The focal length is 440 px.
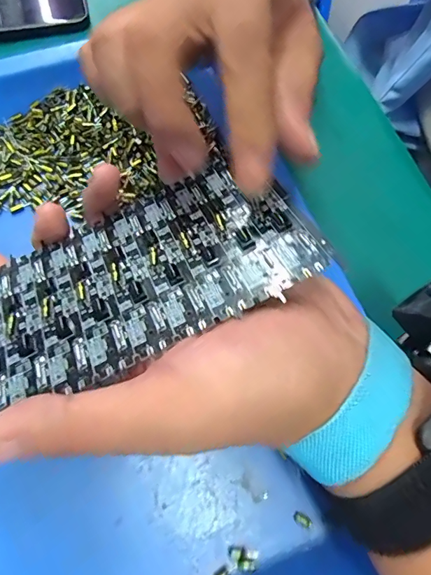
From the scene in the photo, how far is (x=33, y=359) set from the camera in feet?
0.556

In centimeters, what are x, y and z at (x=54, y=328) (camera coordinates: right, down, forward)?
(-6.5, 1.5, 17.5)

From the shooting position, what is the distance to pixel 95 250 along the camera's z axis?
0.193 metres

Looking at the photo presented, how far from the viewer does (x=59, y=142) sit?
277 millimetres

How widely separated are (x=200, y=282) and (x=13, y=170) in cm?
17.4

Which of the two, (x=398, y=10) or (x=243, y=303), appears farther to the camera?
(x=398, y=10)

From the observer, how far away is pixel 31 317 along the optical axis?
179 mm

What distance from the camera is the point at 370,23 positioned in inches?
16.02

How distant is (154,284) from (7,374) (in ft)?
0.214

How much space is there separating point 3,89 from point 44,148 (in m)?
0.047

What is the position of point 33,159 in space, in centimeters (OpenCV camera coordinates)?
(-12.2, -8.6, 27.4)

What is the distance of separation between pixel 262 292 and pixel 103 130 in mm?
179

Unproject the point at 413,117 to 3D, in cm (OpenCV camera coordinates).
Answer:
(15.7, -13.8, 35.5)

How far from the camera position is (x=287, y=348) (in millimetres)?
151

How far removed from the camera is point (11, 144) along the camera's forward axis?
0.276 meters

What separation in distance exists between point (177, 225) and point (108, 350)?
2.39 inches

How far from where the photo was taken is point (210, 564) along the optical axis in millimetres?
234

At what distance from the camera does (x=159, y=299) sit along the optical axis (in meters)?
0.174

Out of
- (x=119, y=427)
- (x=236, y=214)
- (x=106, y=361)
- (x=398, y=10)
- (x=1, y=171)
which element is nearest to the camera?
(x=119, y=427)

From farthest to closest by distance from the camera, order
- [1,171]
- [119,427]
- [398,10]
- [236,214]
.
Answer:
[398,10]
[1,171]
[236,214]
[119,427]

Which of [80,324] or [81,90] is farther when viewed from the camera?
[81,90]

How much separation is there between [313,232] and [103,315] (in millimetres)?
89

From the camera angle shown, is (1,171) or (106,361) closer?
(106,361)
